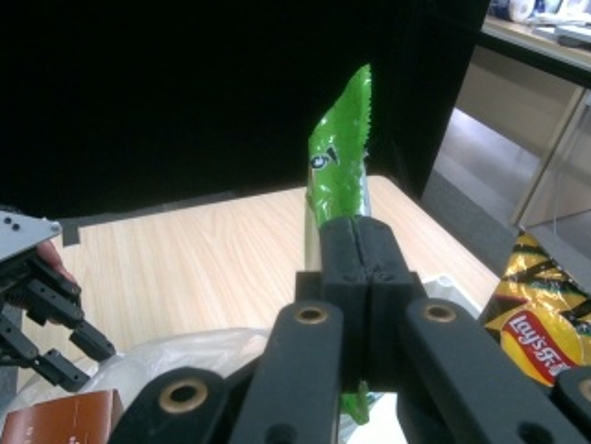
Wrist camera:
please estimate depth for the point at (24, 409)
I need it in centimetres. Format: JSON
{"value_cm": 20.2}
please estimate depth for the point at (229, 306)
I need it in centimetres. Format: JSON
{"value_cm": 50.2}
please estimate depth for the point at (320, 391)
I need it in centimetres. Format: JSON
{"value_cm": 5.3}
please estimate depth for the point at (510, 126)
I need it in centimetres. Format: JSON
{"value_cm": 170.1}
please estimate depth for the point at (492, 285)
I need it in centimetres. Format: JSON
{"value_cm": 56.0}
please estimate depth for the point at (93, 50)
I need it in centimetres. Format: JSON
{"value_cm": 97.2}
